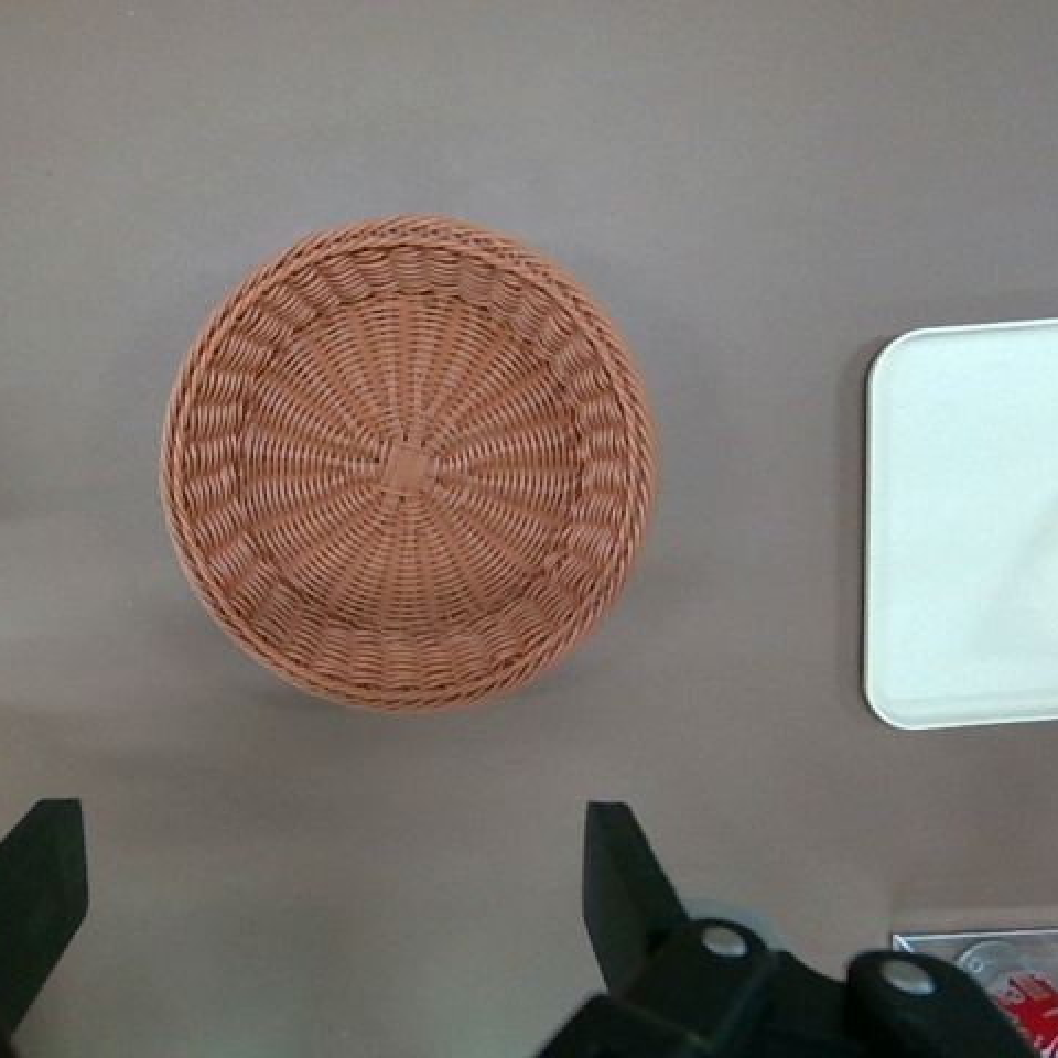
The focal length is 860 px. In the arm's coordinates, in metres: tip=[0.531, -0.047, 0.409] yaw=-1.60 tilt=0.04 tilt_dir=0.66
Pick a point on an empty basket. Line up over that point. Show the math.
Empty basket: at (404, 461)
Where the gripper would land: (399, 540)
Error right in the image ~ 0.004 m
Error up in the image ~ 0.051 m
Image right, in the arm's axes = (cos(yaw), sin(yaw)) = (cos(-1.60), sin(-1.60)) = (-0.029, -1.000)
Image up, in the arm's axes = (-sin(yaw), cos(yaw)) = (1.000, -0.029)
Move = error right * image right + error up * image up = 0.004 * (-0.029, -1.000) + 0.051 * (1.000, -0.029) = (0.051, -0.005) m
Goal = tip + move = (0.531, -0.047) + (0.051, -0.005) = (0.582, -0.052) m
Distance to move = sqrt(0.051**2 + (-0.005)**2) = 0.051 m
Lined up before moving (within 0.02 m)? 0.051 >= 0.02, so no
